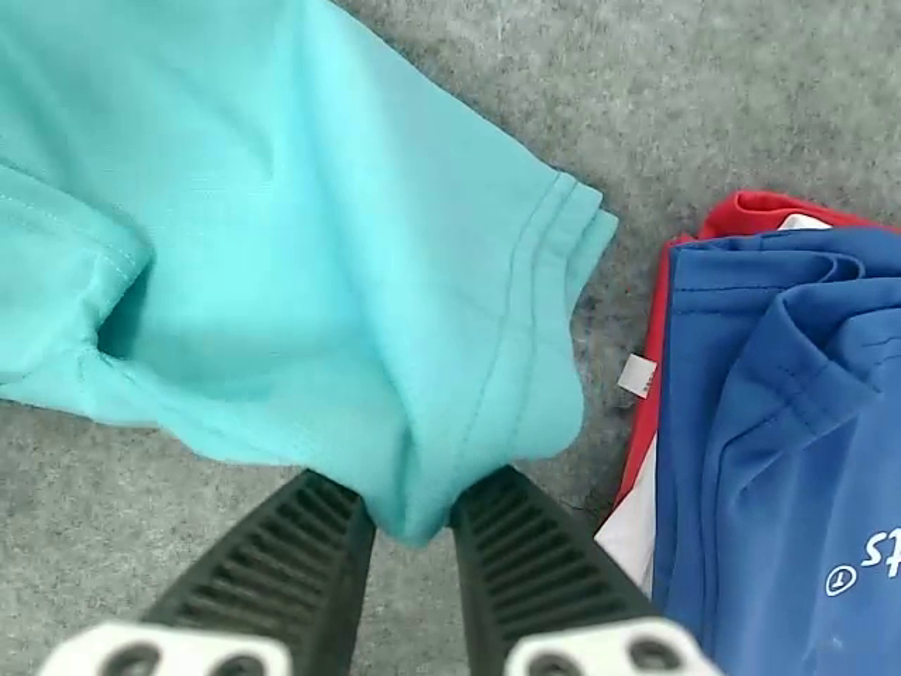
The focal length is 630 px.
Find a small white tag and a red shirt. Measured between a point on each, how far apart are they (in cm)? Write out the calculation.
Small white tag: pixel (637, 376), depth ≈ 25.3 cm
Red shirt: pixel (745, 210), depth ≈ 22.0 cm
Gap in the image plane ≈ 6.6 cm
Depth gap = 25.3 − 22.0 = 3.3 cm
Distance = √(gap in the image plane² + depth gap²) = √(6.6² + 3.3²) = 7.4 cm
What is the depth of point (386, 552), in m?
0.27
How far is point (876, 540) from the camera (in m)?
0.20
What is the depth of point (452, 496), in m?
0.12
